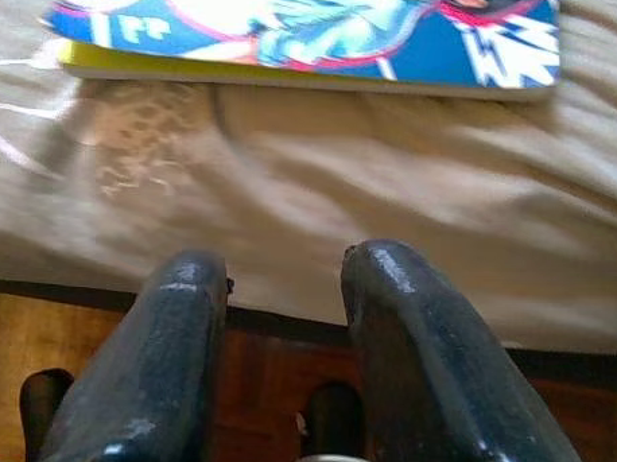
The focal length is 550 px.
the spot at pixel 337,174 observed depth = 237mm.
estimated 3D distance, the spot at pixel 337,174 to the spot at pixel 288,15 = 70mm.
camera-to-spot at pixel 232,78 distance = 233mm.
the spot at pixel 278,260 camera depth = 263mm.
